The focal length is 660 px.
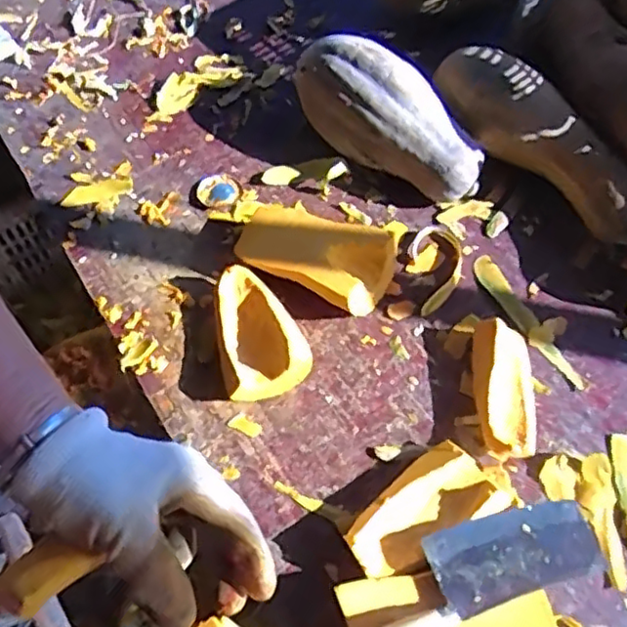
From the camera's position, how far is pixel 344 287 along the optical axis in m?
0.817

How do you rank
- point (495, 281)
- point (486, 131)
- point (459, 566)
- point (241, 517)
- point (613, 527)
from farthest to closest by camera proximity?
1. point (486, 131)
2. point (495, 281)
3. point (613, 527)
4. point (459, 566)
5. point (241, 517)

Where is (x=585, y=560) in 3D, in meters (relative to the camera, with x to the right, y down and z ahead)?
(0.278, 0.252, 0.671)

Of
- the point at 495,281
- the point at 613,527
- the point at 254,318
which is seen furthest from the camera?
the point at 495,281

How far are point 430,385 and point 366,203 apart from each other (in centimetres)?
30.5

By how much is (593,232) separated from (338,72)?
1.451ft

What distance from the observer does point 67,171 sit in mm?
1043

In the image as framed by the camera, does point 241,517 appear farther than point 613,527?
No

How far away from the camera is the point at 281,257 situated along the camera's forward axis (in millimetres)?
894

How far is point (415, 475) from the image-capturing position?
740 millimetres

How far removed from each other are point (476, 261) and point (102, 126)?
64.2 centimetres

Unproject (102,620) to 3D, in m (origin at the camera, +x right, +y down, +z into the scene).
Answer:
(-0.293, 0.426, 0.911)

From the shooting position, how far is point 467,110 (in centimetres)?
105.4

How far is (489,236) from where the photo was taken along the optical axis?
0.990m

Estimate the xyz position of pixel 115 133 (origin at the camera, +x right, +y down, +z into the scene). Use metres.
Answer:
(-0.323, -0.295, 1.080)

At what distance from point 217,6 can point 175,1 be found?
0.080m

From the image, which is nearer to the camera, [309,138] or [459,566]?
[459,566]

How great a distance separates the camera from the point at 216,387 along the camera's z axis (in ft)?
2.721

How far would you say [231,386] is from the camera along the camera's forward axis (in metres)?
0.778

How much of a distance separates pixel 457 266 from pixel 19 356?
0.660m

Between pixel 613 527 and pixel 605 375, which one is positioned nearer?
pixel 613 527

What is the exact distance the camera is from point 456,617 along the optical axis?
2.020 feet
